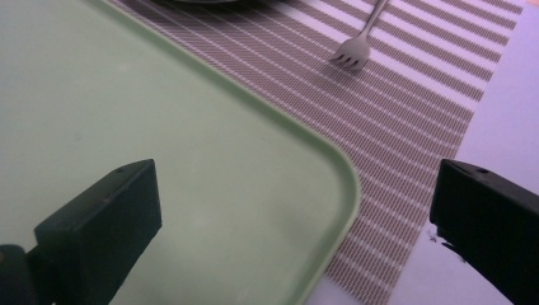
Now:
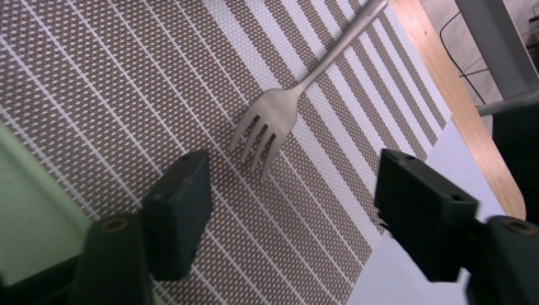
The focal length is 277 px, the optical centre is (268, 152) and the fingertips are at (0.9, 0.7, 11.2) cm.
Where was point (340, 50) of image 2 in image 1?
[384, 2]
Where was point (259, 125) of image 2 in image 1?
[345, 58]
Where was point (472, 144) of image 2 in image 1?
out of view
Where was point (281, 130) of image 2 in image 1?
[361, 57]
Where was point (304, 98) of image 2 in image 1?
[370, 38]
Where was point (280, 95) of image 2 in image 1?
[353, 41]
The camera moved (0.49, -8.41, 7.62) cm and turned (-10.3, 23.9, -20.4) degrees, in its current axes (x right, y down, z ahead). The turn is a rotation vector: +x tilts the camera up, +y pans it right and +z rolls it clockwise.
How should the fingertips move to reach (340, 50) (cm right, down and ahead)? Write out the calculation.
In image 1: (384, 2)
Lens distortion: small
Without the rotation = (384, 2) rotated by (10.3, -23.9, 20.4) degrees = (321, -15)
Parallax in y = -15 - 50 = -65 px
Pixels from centre = -15 - 152 = -167 px
Depth = (focal length · move down - pixels from centre · move ahead) / parallax = (277 · (-8.41) - (-167) · 7.62) / (-65) = (-2329.57 - (-1272.54)) / (-65) = -1057.03 / (-65) = 16.3 cm
Right of the camera = (x - centre x) · depth / focal length = (340 - 268) · 16.3 / 277 = 4.2 cm
Down from the camera = (y - centre y) · depth / focal length = (50 - 152) · 16.3 / 277 = -6.0 cm
Offset = (right, down, depth) - fingertips = (4.2, -6.0, 16.3) - (0.9, 0.7, 11.2) = (3.3, -6.7, 5.1) cm
Between the fingers? no
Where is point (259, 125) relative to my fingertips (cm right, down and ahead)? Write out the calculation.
In image 1: (345, 58)
Lens distortion: small
Without the rotation = (345, 58) rotated by (10.3, -23.9, 20.4) degrees = (268, 19)
Parallax in y = 19 - 125 = -106 px
Pixels from centre = 19 - 152 = -133 px
Depth = (focal length · move down - pixels from centre · move ahead) / parallax = (277 · (-8.41) - (-133) · 7.62) / (-106) = (-2329.57 - (-1013.46)) / (-106) = -1316.11 / (-106) = 12.4 cm
Right of the camera = (x - centre x) · depth / focal length = (259 - 268) · 12.4 / 277 = -0.4 cm
Down from the camera = (y - centre y) · depth / focal length = (125 - 152) · 12.4 / 277 = -1.2 cm
Offset = (right, down, depth) - fingertips = (-0.4, -1.2, 12.4) - (0.9, 0.7, 11.2) = (-1.3, -1.9, 1.2) cm
Between the fingers? no
